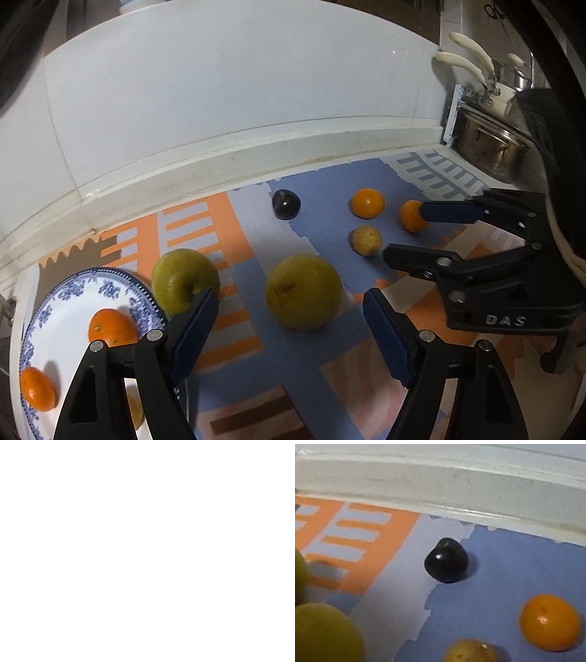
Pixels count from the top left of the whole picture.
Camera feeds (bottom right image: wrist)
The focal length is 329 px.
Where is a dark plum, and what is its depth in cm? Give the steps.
Position in the image: (447, 559)
Edges: (432, 549), (466, 577)
Apparent size = sqrt((466 - 432)^2 + (577 - 549)^2) = 44 px
Real size: about 3.0 cm
Distance = focal length * real size / apparent size = 329 * 3.0 / 44 = 22.4 cm
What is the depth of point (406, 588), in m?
0.223
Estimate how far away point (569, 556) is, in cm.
25.1
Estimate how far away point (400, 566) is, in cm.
23.9
